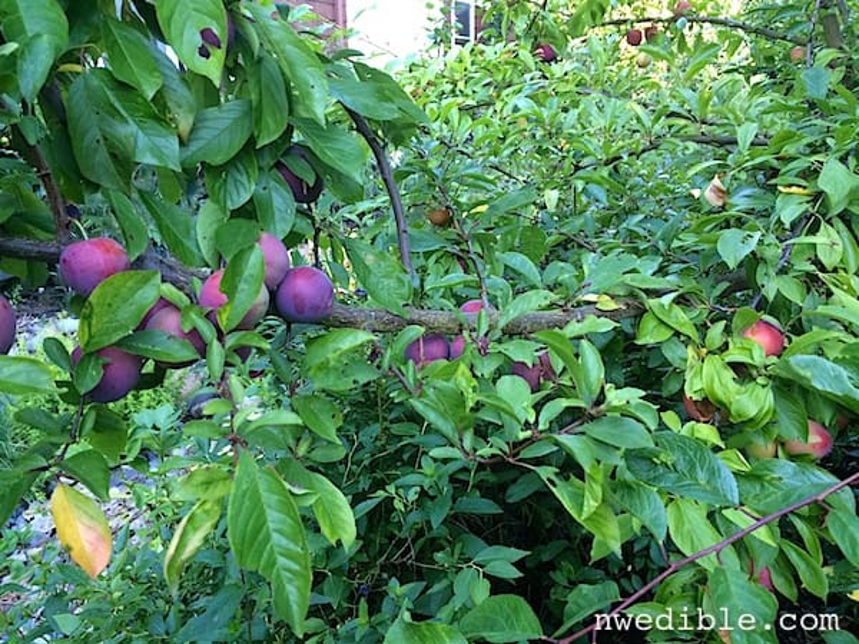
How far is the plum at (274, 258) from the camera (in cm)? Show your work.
Endpoints: (262, 232), (273, 291)
Real size: about 5.7 cm
Size in the image = sqrt((273 - 262)^2 + (291 - 232)^2) = 60 px
Focal length: about 670 px
Distance = focal length * real size / size in the image = 670 * 5.7 / 60 = 63.6 cm
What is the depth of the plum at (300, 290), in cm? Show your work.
Endpoints: (274, 294), (334, 294)
Real size: about 5.7 cm
Size in the image = 334 - 274 = 60 px
Distance = focal length * real size / size in the image = 670 * 5.7 / 60 = 63.6 cm
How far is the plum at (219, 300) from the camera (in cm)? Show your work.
Endpoints: (200, 290), (266, 311)
Real size: about 6.1 cm
Size in the image = sqrt((266 - 200)^2 + (311 - 290)^2) = 69 px
Distance = focal length * real size / size in the image = 670 * 6.1 / 69 = 59.2 cm
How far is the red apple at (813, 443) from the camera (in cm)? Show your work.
Endpoints: (790, 454), (823, 425)
Real size: about 5.2 cm
Size in the image = sqrt((823 - 790)^2 + (454 - 425)^2) = 44 px
Distance = focal length * real size / size in the image = 670 * 5.2 / 44 = 79.2 cm
